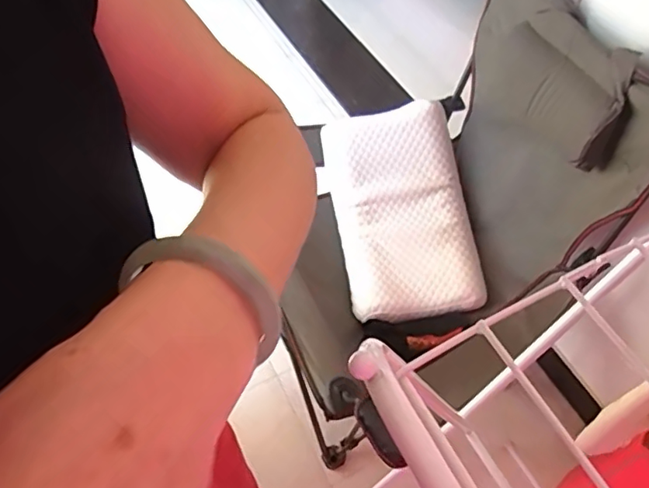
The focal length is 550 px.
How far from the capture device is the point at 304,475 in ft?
4.209

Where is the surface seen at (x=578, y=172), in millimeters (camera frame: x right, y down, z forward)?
(446, -126, 965)

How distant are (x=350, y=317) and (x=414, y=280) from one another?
162mm

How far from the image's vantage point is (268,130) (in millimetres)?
323

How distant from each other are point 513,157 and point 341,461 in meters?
0.774

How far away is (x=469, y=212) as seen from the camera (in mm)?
1260

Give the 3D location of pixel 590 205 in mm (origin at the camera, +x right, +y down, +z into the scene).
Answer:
(469, -68, 969)

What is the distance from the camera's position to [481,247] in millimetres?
1249

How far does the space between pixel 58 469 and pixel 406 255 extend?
1109 mm

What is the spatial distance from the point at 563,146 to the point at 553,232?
7.15 inches

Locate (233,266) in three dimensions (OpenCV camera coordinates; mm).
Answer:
(-34, 8, 205)

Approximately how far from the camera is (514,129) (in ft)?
3.622

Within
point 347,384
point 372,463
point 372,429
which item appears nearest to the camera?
point 372,429

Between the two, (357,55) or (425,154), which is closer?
(425,154)

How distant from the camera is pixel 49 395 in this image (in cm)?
15.0

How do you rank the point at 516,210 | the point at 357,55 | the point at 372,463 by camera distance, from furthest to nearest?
the point at 357,55, the point at 372,463, the point at 516,210

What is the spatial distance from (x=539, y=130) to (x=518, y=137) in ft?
0.231

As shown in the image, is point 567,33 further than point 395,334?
No

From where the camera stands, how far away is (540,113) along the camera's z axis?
100.6cm

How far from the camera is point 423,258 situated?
1209 millimetres

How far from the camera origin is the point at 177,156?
0.324 meters

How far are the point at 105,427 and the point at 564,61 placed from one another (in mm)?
984

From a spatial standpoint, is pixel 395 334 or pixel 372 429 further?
pixel 395 334
